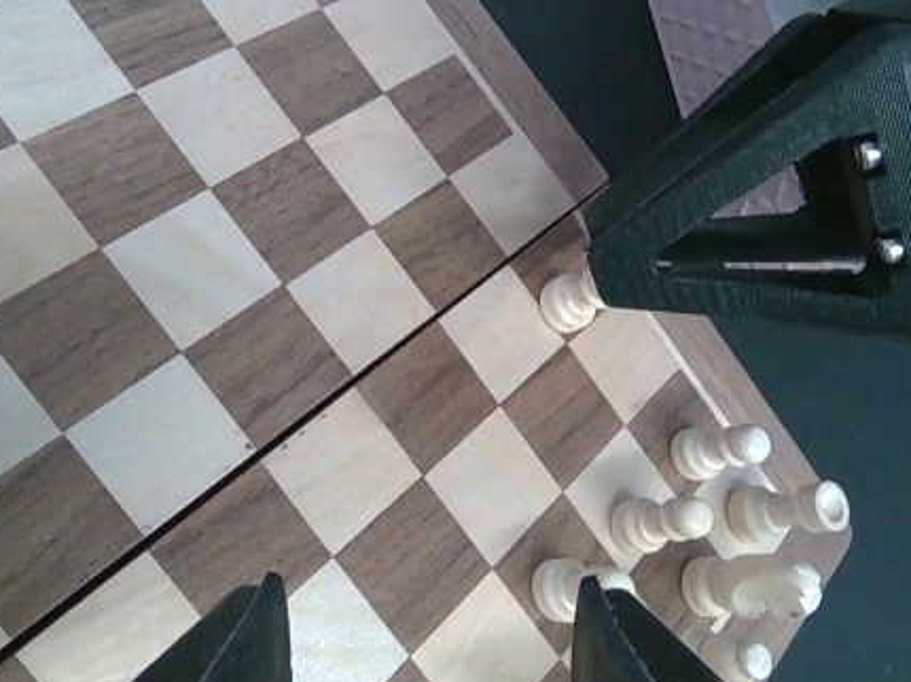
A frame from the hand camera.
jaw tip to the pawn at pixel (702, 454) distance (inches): 6.3
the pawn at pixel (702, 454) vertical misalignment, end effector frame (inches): 2.3 down
